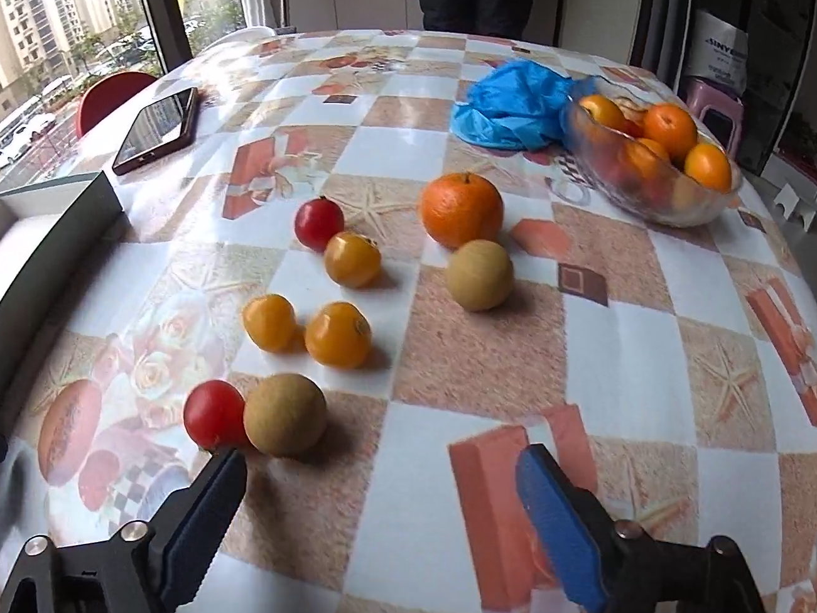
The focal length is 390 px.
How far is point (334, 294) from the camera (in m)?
0.16
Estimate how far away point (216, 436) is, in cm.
11.3
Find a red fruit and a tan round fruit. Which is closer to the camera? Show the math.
Red fruit: at (321, 218), depth ≈ 16.1 cm
Tan round fruit: at (478, 274), depth ≈ 13.4 cm
Depths: 13.4 < 16.1
Answer: tan round fruit
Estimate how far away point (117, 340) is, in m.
0.15
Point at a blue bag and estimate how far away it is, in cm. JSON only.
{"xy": [509, 110], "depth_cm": 20.6}
